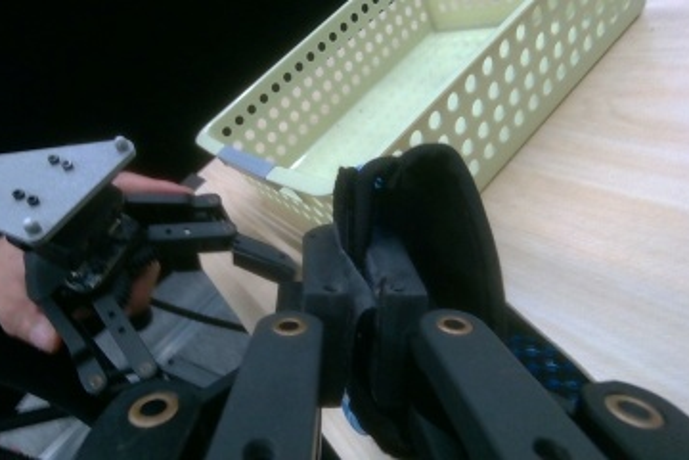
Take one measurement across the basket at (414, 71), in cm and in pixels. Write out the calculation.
Real size ~ 29.5 cm
Edges: (198, 142), (603, 53)
Size in the image = sqrt((603 - 198)**2 + (142 - 53)**2) = 415 px
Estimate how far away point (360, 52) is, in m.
0.408
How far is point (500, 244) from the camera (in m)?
0.227
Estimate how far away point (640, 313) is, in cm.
17.1
